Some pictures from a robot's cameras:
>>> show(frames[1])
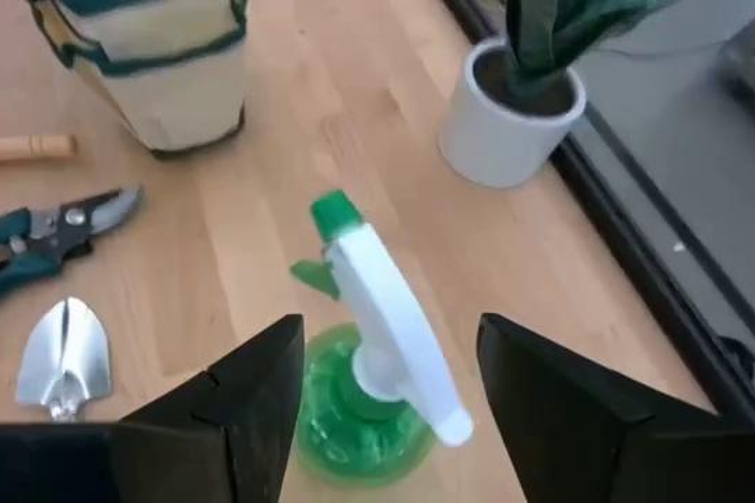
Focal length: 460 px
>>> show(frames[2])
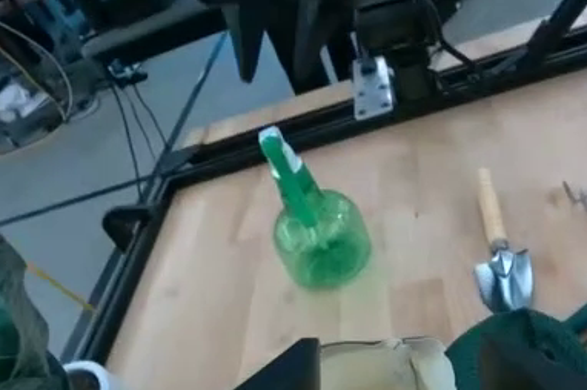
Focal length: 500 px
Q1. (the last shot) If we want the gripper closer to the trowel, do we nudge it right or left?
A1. right

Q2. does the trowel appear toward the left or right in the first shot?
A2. left

